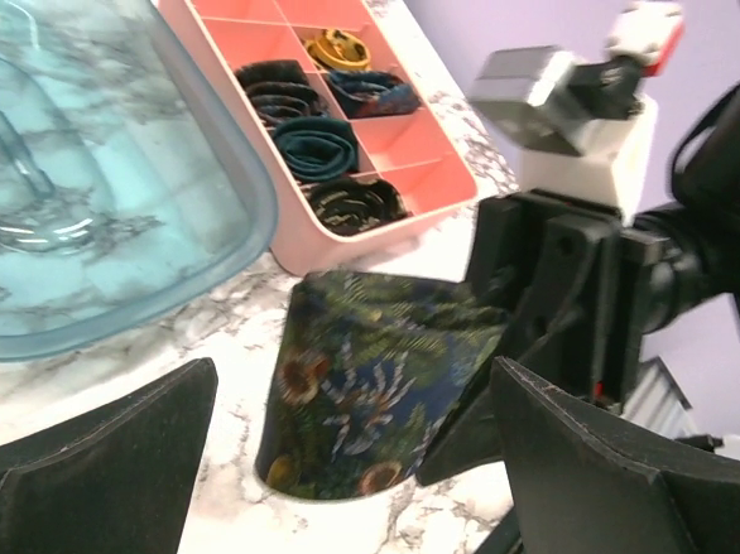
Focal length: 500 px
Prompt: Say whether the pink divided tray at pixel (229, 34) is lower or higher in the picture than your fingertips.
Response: In the picture, the pink divided tray at pixel (229, 34) appears higher than the fingertips.

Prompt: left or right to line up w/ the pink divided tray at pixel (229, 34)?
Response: Hmm, left.

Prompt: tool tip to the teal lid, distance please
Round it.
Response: I estimate 32 cm.

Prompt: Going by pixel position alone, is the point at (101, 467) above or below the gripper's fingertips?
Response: In the picture, the point at (101, 467) is below the gripper's fingertips.

